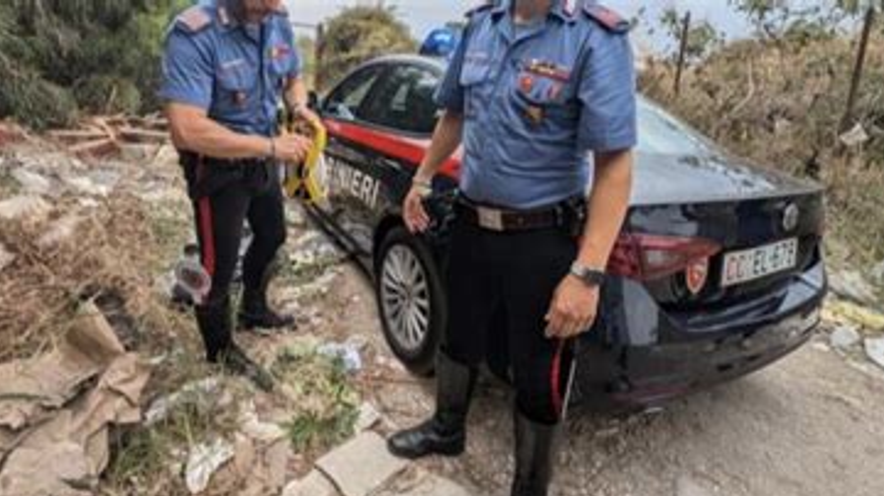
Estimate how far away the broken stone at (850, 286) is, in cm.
448.2
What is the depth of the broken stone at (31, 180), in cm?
487.9
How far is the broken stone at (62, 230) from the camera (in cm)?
391.8
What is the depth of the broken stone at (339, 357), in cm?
321.6
